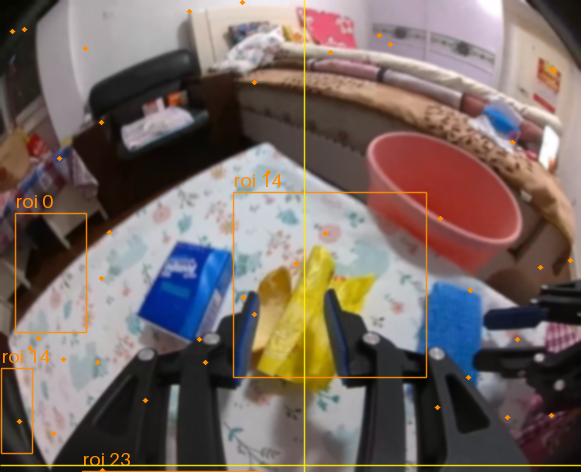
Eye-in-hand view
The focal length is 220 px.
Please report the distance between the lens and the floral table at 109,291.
16.2 cm.
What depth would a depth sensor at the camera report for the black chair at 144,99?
98.1 cm.
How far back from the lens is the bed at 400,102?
50.4 cm.
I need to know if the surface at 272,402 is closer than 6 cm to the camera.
No.
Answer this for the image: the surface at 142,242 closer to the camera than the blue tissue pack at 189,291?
No.
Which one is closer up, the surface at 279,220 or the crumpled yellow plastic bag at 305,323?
The crumpled yellow plastic bag at 305,323.
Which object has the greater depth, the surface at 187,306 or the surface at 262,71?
The surface at 262,71.
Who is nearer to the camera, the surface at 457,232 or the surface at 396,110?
The surface at 457,232.
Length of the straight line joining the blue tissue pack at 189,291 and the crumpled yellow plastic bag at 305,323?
7.9 cm.
